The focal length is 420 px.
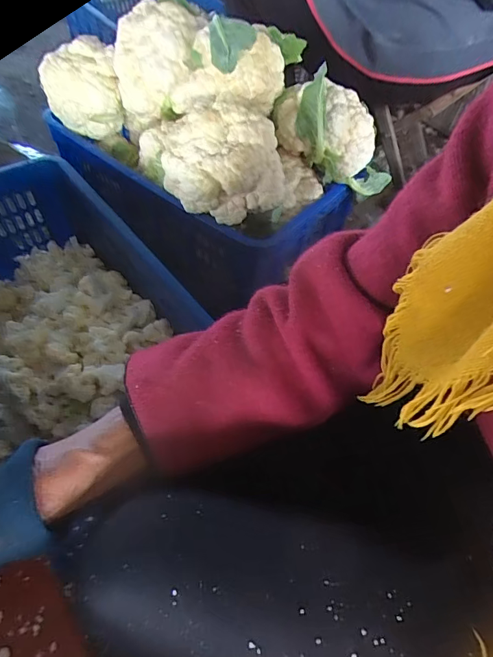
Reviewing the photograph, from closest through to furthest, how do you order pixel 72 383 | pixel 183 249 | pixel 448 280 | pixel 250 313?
1. pixel 448 280
2. pixel 250 313
3. pixel 72 383
4. pixel 183 249

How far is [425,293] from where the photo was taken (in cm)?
21.0

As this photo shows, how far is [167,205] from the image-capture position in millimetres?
642

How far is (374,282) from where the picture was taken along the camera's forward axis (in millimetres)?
263

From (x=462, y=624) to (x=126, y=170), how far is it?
66.5 centimetres

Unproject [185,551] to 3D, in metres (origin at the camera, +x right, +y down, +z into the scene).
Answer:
(-0.031, 0.114, 0.214)

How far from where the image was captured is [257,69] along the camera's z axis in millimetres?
575

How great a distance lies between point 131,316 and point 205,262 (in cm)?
17.2

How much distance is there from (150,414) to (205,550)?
0.301 ft

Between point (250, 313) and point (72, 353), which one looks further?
point (72, 353)

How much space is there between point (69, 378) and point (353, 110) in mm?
545

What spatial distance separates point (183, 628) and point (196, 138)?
526 mm

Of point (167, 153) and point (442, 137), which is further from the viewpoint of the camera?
point (442, 137)

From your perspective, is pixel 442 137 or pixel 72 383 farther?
pixel 442 137

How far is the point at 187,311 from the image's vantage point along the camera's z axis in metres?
0.55

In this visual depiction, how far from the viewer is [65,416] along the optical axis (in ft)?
1.70

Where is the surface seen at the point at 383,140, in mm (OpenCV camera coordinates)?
(344, -473, 1059)

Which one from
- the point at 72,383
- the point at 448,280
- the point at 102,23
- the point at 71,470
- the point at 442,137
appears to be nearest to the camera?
the point at 448,280

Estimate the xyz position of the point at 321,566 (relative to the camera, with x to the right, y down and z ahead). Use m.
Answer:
(0.039, 0.125, 0.221)

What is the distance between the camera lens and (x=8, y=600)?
0.847ft

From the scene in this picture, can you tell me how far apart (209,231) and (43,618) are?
0.49 m

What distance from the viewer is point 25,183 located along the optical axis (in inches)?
25.77

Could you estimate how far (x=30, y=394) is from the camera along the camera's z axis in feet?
1.70
